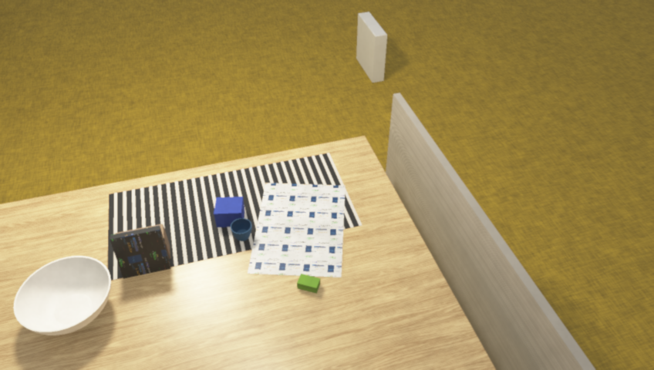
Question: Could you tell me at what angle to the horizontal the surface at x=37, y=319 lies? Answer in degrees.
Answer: around 45 deg

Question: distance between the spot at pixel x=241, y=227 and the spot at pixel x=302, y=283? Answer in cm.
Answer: around 23.0 cm

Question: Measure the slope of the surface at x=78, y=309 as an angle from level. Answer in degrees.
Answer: around 0 deg

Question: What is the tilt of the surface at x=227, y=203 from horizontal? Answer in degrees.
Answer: around 0 deg

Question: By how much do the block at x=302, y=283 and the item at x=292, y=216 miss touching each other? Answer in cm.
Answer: around 0.9 cm

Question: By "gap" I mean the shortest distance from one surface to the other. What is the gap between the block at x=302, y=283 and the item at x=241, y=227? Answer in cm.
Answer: around 16.7 cm

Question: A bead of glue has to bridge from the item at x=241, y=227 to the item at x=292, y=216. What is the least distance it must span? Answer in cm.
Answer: around 1.2 cm

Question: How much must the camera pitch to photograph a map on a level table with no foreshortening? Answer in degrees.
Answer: around 47 deg

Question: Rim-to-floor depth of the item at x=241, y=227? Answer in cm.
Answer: around 3.1 cm

